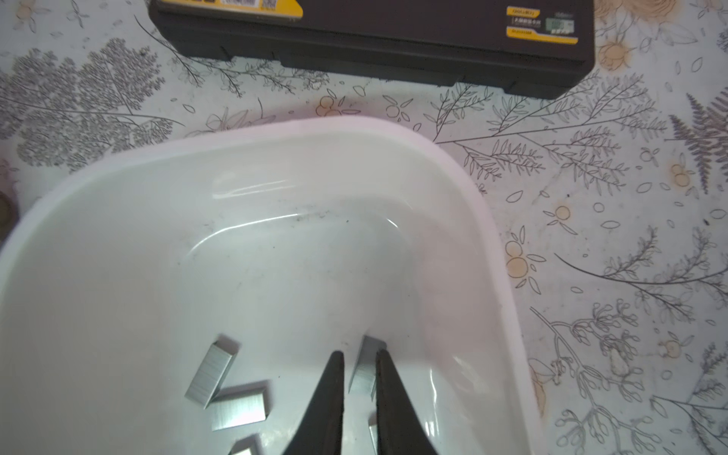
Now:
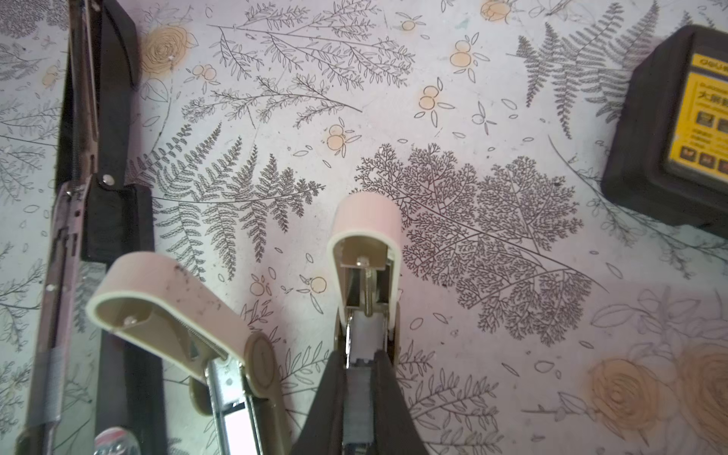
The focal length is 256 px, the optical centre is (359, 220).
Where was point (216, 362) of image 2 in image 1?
out of view
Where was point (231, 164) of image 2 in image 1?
out of view
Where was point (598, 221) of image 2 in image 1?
[176, 74]
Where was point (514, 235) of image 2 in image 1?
[111, 106]
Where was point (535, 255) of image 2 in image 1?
[129, 116]
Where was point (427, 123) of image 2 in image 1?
[25, 31]
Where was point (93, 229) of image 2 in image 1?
out of view
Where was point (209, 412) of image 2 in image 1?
out of view
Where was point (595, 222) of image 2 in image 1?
[174, 75]
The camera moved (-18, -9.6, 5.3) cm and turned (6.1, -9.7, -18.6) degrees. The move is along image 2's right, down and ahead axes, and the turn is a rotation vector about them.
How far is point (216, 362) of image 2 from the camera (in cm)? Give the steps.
In image 1: out of view, so can't triangulate
Depth ~ 11.1 cm
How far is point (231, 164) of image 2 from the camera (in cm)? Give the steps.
In image 1: out of view, so can't triangulate
Depth ~ 15.9 cm
